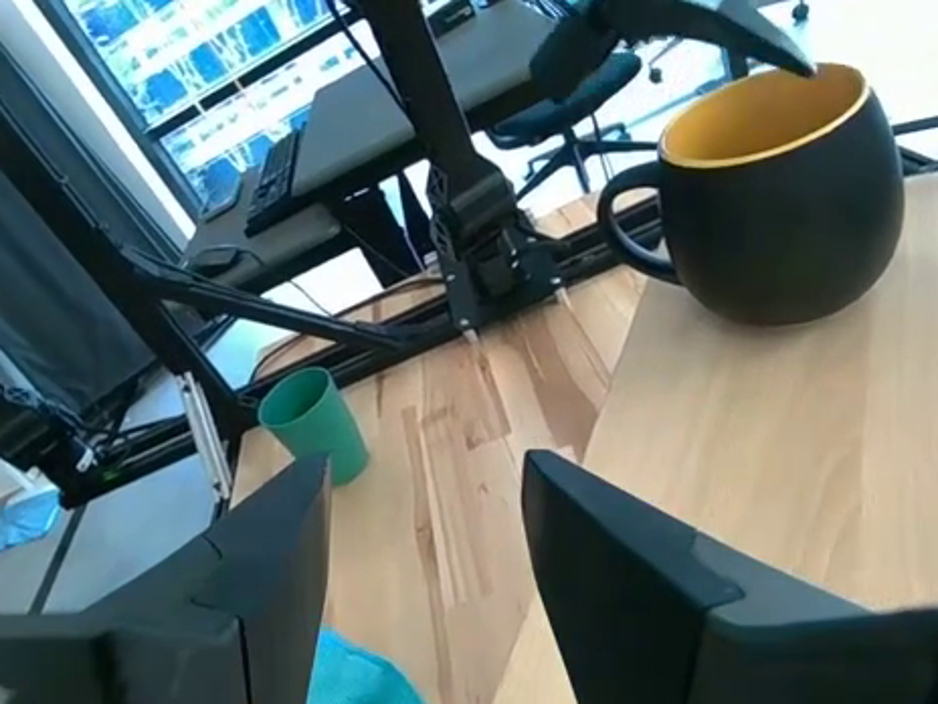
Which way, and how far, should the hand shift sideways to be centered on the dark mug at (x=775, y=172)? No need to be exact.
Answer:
It's 16 cm to the right.
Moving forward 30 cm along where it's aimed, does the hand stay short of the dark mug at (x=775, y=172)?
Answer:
no
